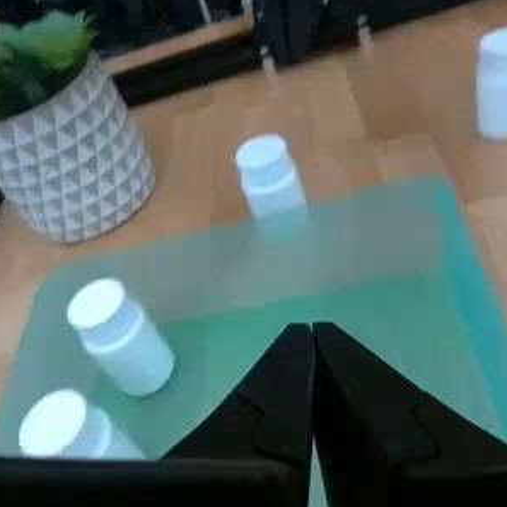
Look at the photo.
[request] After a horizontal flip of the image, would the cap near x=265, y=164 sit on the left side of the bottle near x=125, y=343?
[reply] yes
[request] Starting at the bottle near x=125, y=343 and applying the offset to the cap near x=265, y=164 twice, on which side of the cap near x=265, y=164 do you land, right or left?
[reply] right
